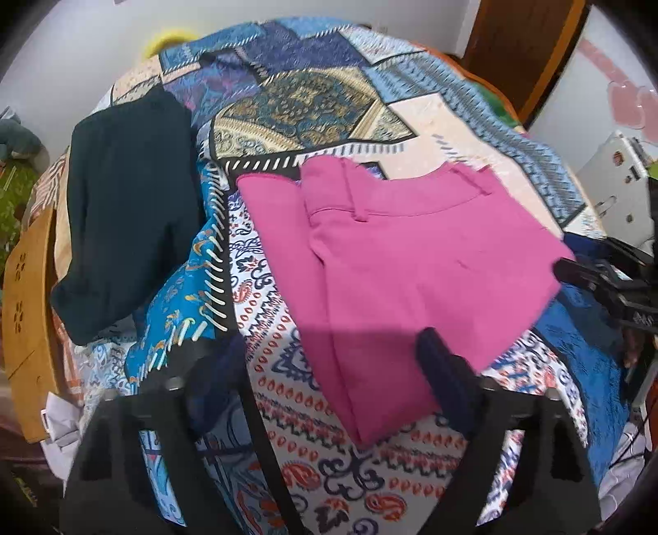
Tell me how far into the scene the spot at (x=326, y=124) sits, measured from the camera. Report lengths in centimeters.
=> 25.6 cm
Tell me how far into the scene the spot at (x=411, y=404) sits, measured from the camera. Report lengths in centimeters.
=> 9.2 cm
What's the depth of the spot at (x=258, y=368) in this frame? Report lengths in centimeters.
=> 11.7 cm
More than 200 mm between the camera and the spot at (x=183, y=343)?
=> No
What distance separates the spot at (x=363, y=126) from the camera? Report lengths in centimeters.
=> 27.1 cm
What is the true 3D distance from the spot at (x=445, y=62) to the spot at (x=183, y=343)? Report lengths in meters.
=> 0.555 m
